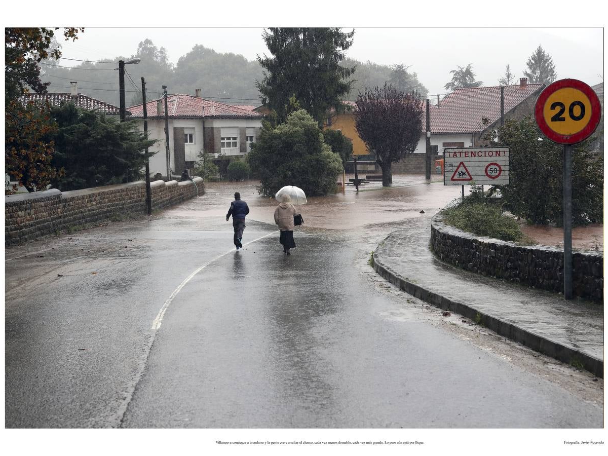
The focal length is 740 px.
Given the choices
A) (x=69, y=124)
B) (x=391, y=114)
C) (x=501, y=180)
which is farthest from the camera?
(x=391, y=114)

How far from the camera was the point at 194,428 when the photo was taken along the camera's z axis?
5.31m

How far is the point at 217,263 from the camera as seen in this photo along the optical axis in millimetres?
15807

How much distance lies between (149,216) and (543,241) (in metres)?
16.1

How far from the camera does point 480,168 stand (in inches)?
732

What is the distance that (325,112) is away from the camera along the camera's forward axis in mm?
53655

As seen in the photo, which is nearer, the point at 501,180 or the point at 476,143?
the point at 501,180

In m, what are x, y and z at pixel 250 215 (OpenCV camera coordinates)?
(-2.13, -0.51, 29.47)

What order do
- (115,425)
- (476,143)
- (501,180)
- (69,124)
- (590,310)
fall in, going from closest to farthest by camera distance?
(115,425) < (590,310) < (501,180) < (69,124) < (476,143)

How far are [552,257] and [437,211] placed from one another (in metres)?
19.2

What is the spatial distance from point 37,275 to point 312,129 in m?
26.7

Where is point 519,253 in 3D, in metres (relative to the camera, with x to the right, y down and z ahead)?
(3.28, 0.38, 11.26)

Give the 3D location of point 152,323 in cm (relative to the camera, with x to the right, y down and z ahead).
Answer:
(-194, 122, 949)

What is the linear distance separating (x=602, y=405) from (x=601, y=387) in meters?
0.57

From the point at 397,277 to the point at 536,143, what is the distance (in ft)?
30.3

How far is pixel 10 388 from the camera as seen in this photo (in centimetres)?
658

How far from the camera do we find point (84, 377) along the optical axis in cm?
693

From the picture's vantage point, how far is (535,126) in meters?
20.6

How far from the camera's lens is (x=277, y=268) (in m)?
14.9

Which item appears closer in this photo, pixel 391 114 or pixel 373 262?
pixel 373 262

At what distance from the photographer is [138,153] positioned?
96.4 feet

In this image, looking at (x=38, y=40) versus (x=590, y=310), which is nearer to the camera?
(x=590, y=310)

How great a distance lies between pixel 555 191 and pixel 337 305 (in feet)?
37.0
